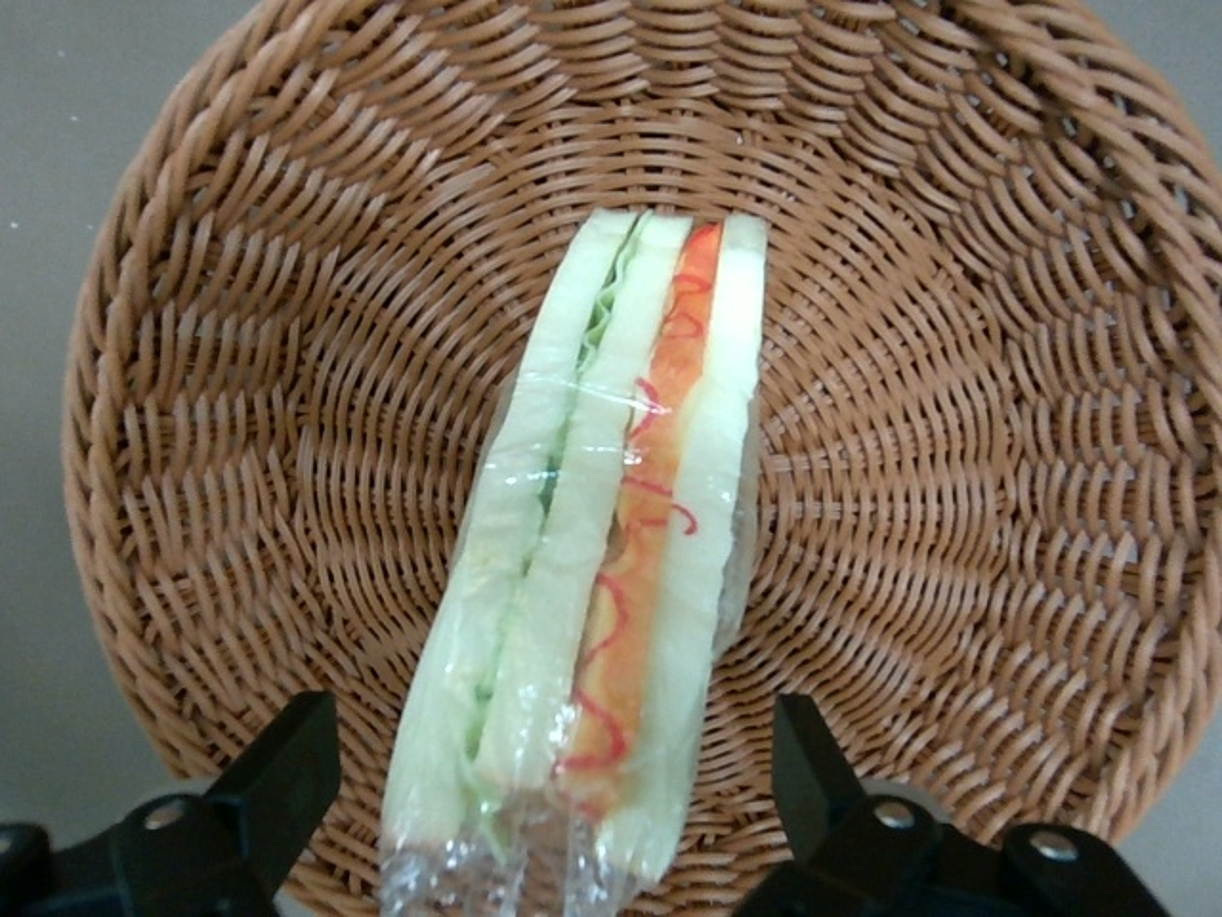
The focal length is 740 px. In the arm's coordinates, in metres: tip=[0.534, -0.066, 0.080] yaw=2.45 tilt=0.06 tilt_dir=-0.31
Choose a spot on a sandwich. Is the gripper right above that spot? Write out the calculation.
Sandwich: at (606, 572)
Spot straight below the gripper: (561, 705)
Offset right in the image ≈ 0.012 m
Offset up in the image ≈ 0.039 m
Image right, in the arm's axes = (cos(yaw), sin(yaw)) = (cos(2.45), sin(2.45)) = (-0.770, 0.638)
Image up, in the arm's axes = (-sin(yaw), cos(yaw)) = (-0.638, -0.770)
Move = offset right * image right + offset up * image up = 0.012 * (-0.770, 0.638) + 0.039 * (-0.638, -0.770) = (-0.034, -0.022) m
New position = tip + move = (0.534, -0.066) + (-0.034, -0.022) = (0.500, -0.088) m
Length of the move = sqrt((-0.034)^2 + (-0.022)^2) = 0.040 m
Lined up (within 0.02 m)? 0.040 >= 0.02, so no
